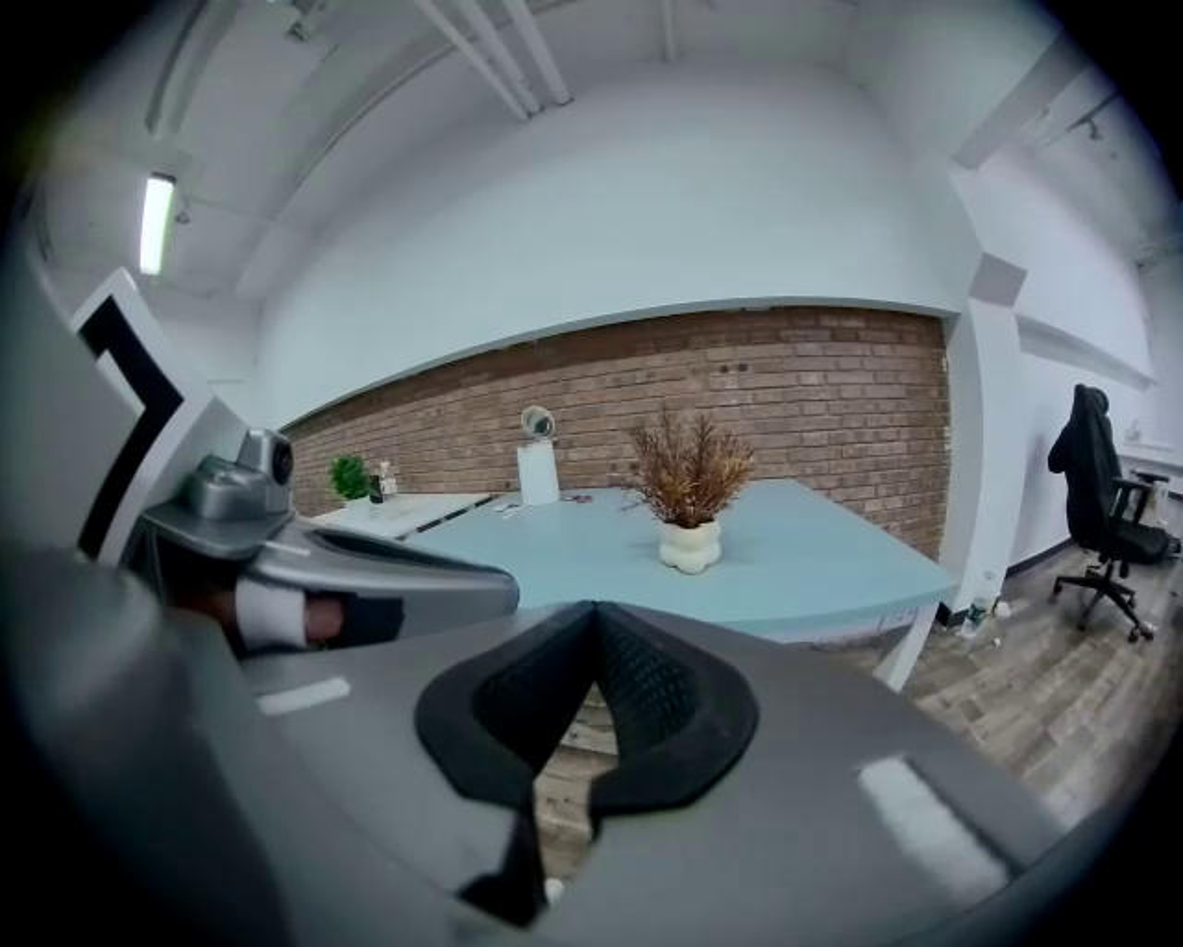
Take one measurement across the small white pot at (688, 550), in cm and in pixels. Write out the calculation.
True span ≈ 9.8 cm
Edges: (660, 548), (719, 548)
Apparent span = 719 − 660 = 59 px
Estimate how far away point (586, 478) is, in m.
1.168
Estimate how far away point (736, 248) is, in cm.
77.3
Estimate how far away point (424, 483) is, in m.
1.426
